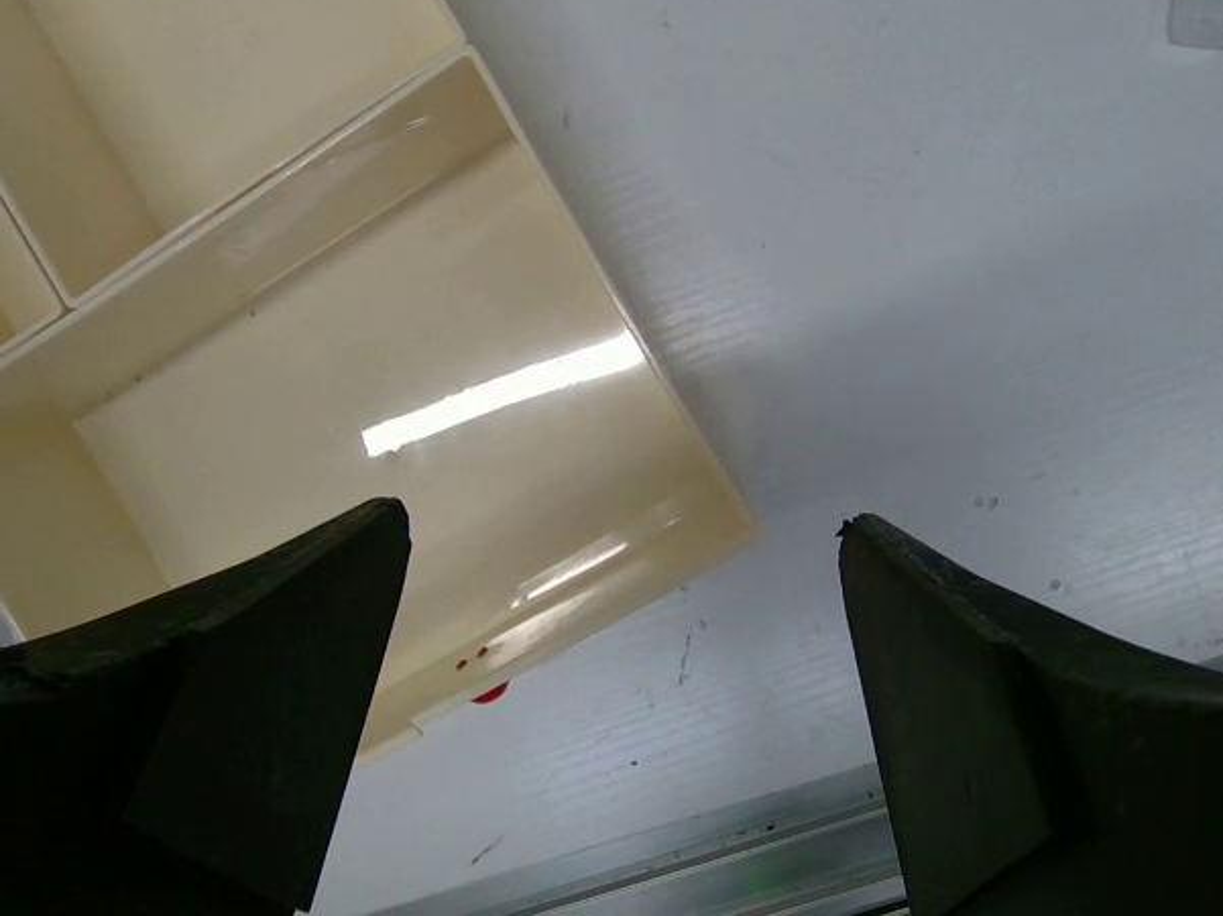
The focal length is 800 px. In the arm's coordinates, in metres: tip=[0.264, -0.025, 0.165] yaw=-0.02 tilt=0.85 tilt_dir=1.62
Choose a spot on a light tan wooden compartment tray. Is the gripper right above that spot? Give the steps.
Light tan wooden compartment tray: at (391, 320)
Spot straight below the gripper: (668, 466)
Error right in the image ~ -0.107 m
Error up in the image ~ 0.054 m
Image right, in the arm's axes = (cos(yaw), sin(yaw)) = (cos(-0.02), sin(-0.02)) = (1.000, -0.020)
Image up, in the arm's axes = (-sin(yaw), cos(yaw)) = (0.020, 1.000)
Move = error right * image right + error up * image up = -0.107 * (1.000, -0.020) + 0.054 * (0.020, 1.000) = (-0.106, 0.056) m
New position = tip + move = (0.264, -0.025) + (-0.106, 0.056) = (0.158, 0.031) m
Length of the move = sqrt((-0.106)**2 + 0.056**2) = 0.120 m
Lined up (within 0.02 m)? 0.120 >= 0.02, so no
